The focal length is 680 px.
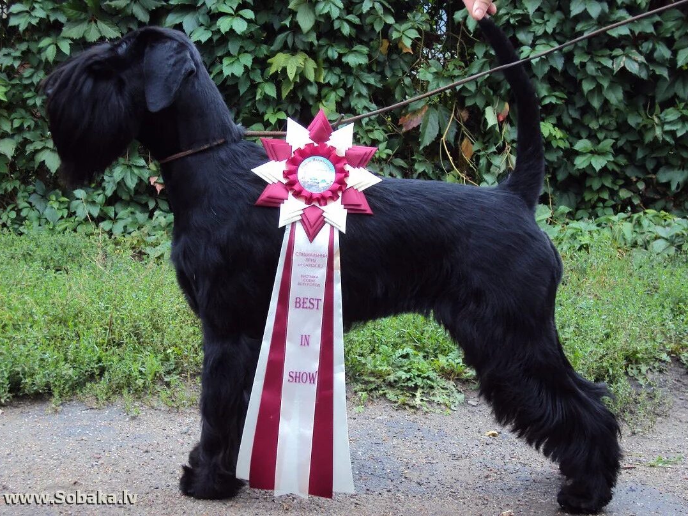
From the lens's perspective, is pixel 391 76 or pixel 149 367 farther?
pixel 391 76

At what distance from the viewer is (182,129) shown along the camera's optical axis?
2.97m

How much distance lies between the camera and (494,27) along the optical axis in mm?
3028

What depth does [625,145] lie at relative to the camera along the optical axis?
710 centimetres

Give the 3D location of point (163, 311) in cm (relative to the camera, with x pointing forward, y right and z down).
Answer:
(478, -126, 38)

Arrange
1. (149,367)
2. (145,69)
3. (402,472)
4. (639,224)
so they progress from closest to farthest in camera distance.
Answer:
1. (145,69)
2. (402,472)
3. (149,367)
4. (639,224)

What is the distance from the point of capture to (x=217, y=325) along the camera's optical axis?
295 cm

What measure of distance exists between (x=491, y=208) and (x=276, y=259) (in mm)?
968

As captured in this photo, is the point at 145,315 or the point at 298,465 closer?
the point at 298,465

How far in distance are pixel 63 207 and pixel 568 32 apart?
5361 millimetres

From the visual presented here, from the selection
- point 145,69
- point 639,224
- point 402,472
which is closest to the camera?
point 145,69

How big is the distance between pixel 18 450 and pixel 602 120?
6012 mm

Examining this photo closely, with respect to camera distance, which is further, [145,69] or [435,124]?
[435,124]

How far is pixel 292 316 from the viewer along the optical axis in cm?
308

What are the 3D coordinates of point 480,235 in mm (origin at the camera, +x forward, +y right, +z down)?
(2913, 584, -94)

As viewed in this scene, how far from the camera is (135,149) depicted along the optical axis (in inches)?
268

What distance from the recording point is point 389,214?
3001 millimetres

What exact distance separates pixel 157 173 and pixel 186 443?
12.4 ft

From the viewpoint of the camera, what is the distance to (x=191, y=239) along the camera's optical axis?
9.55 feet

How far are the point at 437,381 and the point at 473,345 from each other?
5.52 feet

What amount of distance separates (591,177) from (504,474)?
443 cm

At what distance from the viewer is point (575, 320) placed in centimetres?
489

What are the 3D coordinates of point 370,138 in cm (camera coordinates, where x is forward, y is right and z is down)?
(695, 27, -121)
